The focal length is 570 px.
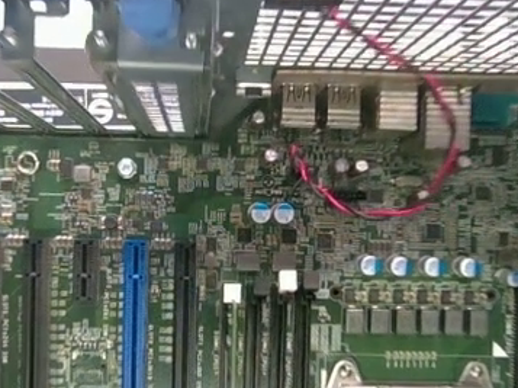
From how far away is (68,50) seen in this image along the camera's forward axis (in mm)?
131

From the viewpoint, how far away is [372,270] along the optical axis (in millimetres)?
236

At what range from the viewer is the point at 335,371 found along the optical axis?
0.787 ft

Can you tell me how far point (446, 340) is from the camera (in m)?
0.246

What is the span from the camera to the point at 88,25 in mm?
130

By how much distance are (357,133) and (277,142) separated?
33 millimetres

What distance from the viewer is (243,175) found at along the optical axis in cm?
24.1

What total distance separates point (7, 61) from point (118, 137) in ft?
0.351

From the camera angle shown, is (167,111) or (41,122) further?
(41,122)

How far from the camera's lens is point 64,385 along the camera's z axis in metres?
0.228

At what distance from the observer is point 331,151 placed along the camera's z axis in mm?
245

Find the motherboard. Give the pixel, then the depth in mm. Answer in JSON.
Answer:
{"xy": [183, 231], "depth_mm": 237}

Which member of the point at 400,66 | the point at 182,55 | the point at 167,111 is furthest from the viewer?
the point at 400,66

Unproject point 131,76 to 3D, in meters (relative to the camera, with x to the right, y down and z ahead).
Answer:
(-0.031, -0.028, 0.138)

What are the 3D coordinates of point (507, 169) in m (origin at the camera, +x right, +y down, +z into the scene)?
(0.106, -0.010, 0.254)

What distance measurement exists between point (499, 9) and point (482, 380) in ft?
0.528

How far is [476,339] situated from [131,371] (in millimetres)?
146

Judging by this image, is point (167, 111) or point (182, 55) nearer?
point (182, 55)
